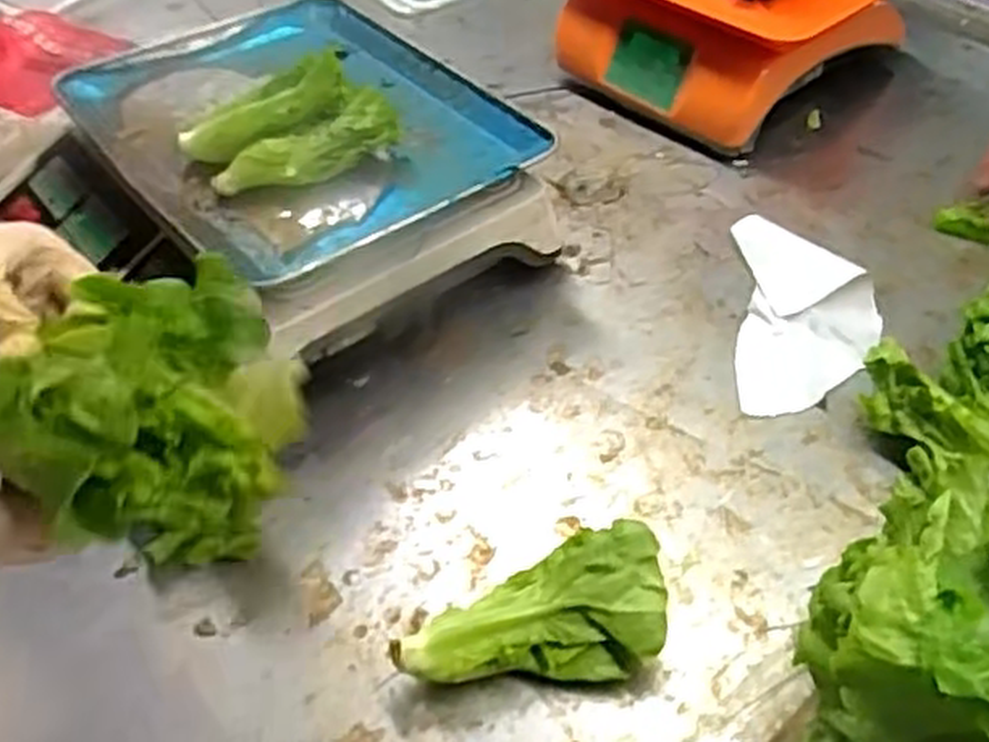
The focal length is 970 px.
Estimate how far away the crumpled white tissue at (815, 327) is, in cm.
69.1
